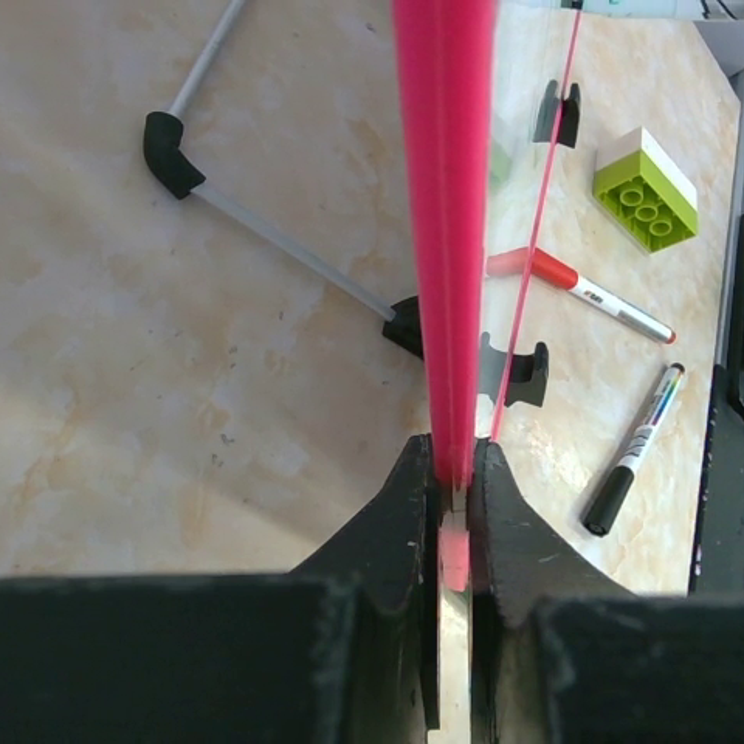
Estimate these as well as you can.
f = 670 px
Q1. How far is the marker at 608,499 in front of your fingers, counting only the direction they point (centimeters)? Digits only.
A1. 7.8

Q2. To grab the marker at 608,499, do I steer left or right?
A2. right

